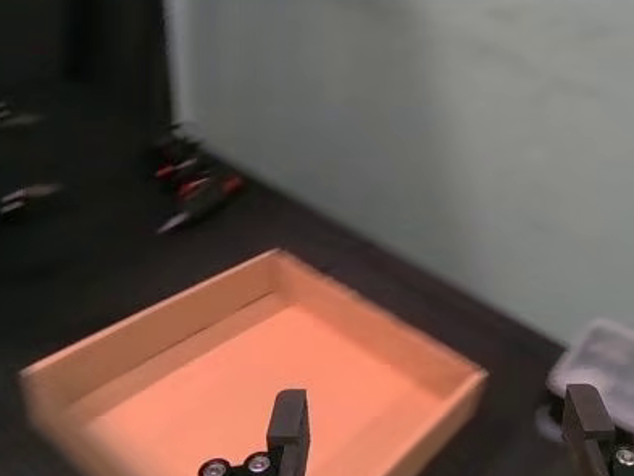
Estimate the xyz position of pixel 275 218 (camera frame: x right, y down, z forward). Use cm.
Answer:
(-4.1, -2.1, 65.3)

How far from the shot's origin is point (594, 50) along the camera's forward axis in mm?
674

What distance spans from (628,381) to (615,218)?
35.9cm

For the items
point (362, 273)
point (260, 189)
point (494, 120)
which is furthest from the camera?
point (494, 120)

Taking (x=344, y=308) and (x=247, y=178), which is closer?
(x=344, y=308)

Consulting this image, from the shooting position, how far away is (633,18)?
63.2 centimetres

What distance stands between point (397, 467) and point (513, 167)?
53.2cm

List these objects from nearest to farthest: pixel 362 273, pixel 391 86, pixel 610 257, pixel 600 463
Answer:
1. pixel 600 463
2. pixel 362 273
3. pixel 610 257
4. pixel 391 86

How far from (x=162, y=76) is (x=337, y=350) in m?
0.85

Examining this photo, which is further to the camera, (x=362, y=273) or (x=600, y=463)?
(x=362, y=273)

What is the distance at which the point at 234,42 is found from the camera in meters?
1.12

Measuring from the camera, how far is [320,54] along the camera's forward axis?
97.8cm

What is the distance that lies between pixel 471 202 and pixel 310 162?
319 mm

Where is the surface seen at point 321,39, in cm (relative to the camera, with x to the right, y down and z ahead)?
(0.8, -30.7, 96.6)

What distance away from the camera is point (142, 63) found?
1.15m

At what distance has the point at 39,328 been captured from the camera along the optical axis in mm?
487

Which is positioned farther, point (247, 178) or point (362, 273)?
point (247, 178)

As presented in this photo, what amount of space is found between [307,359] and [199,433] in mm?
99

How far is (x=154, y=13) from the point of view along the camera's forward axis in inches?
43.96

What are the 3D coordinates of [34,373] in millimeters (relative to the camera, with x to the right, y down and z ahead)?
(-163, 78, 397)

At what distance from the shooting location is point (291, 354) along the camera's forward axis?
1.595 feet

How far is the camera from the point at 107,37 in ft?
3.53

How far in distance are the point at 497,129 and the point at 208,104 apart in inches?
24.81
